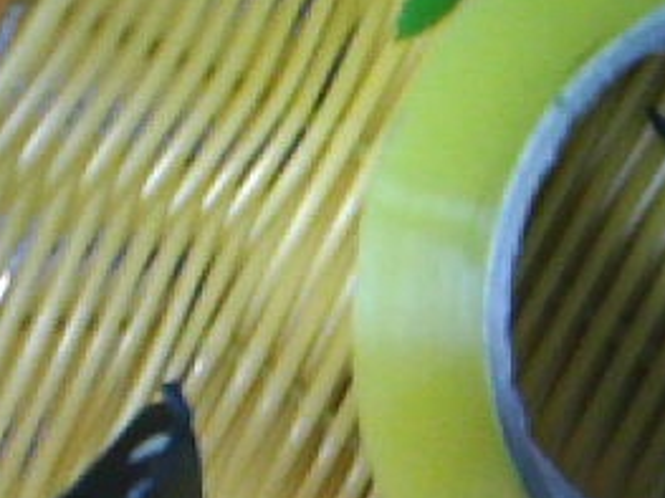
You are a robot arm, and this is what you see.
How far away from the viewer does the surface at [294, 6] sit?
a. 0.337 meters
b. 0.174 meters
b.
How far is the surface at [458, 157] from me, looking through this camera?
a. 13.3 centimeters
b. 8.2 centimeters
a.
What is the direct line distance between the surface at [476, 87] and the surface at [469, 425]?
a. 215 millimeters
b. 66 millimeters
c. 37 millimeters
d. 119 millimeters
c.
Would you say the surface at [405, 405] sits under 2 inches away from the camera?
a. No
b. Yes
a.
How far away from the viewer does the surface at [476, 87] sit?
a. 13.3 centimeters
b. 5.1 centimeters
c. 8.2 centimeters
a.
